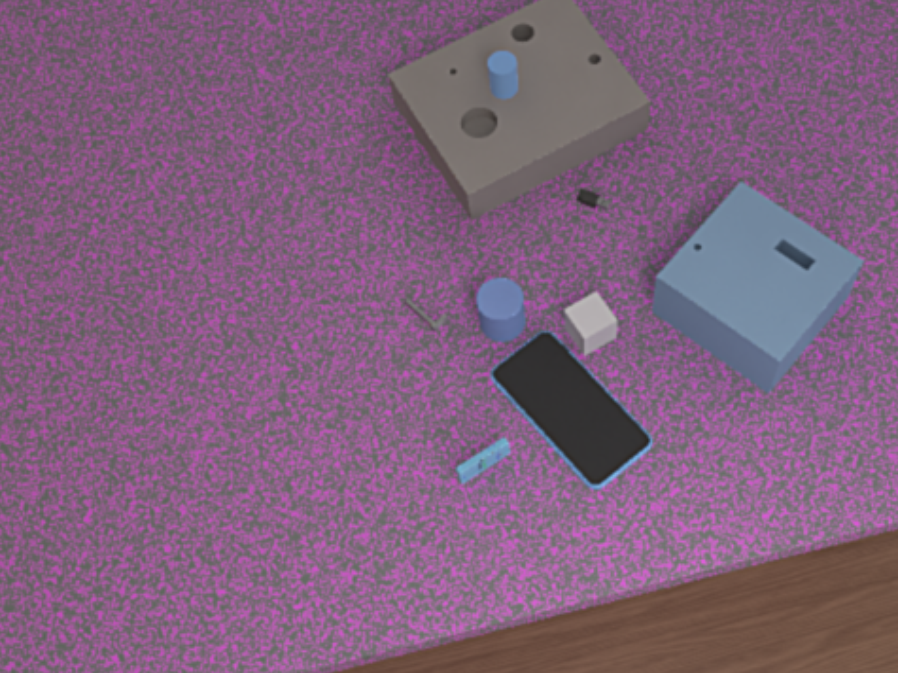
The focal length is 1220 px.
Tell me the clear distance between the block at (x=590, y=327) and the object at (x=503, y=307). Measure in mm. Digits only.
37
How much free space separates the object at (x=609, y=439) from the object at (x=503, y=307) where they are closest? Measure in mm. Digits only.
12
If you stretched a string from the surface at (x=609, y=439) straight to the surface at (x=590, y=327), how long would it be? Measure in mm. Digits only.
105
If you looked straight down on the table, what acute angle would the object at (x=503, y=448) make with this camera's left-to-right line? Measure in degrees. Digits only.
33
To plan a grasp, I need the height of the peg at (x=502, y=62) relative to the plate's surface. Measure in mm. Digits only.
38
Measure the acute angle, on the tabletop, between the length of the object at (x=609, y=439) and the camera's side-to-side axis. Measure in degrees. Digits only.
52
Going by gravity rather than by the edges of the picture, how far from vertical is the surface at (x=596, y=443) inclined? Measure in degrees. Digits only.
90
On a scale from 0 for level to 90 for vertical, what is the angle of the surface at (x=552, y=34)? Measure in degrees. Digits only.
0
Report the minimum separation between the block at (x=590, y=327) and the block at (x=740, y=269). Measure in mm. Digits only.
43
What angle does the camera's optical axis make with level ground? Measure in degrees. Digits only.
63
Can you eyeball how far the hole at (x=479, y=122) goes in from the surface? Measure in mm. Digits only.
15
